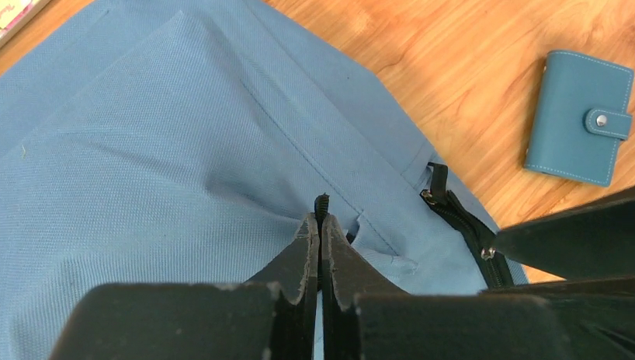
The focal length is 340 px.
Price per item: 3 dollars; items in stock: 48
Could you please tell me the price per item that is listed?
The listed price is 3 dollars per item.
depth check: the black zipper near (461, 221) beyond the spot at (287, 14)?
No
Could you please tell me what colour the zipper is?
Black
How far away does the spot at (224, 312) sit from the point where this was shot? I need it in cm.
3.2
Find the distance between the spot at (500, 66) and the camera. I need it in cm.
29.2
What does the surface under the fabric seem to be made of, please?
It seems to be made of wood with a visible grain.
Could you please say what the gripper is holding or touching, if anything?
Blue fabric
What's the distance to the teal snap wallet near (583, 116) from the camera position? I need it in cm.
27.7
